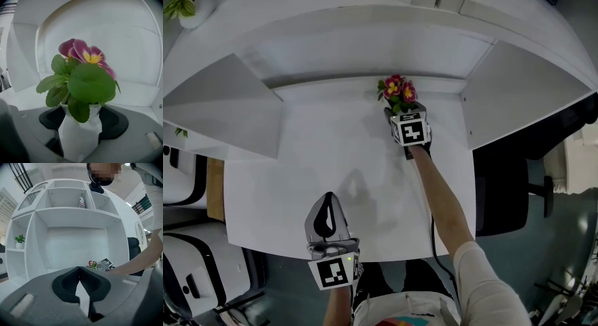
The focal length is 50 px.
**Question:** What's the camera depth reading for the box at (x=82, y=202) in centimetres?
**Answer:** 35.3

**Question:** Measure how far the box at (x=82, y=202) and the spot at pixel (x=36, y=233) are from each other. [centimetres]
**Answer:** 44.9

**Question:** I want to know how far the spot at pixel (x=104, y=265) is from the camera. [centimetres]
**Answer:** 25.7

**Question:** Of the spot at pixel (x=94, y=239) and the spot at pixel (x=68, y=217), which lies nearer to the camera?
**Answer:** spot at pixel (x=68, y=217)

